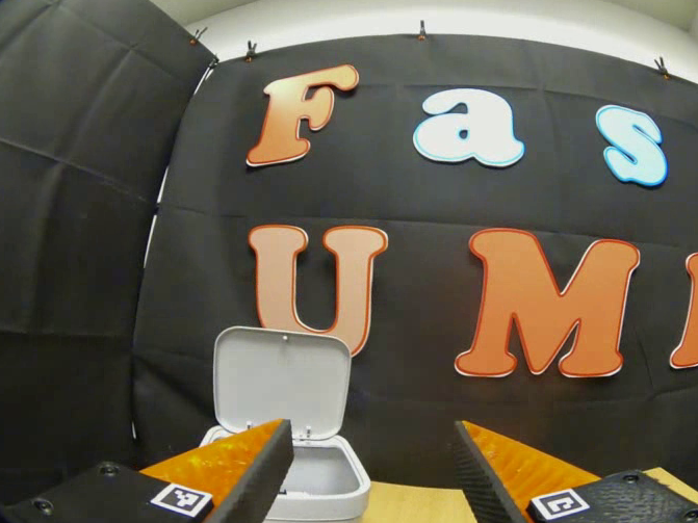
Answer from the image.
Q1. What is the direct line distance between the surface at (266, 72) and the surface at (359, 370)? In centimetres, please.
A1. ~102.4 cm

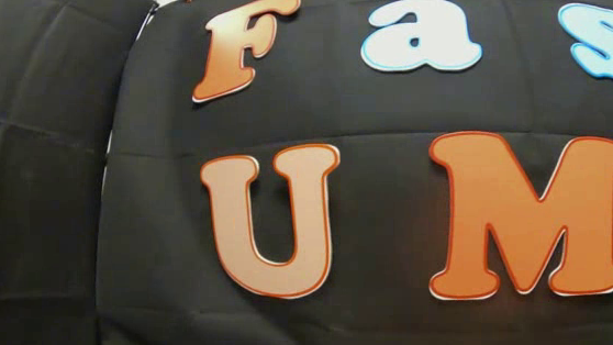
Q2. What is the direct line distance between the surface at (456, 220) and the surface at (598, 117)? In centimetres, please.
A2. ~38.2 cm

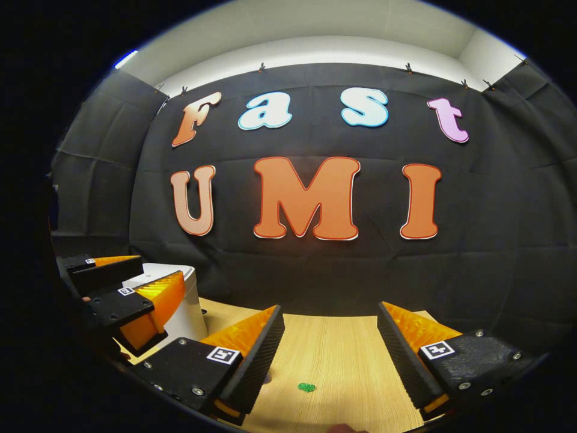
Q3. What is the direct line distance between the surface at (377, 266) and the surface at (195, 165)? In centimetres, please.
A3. ~85.4 cm

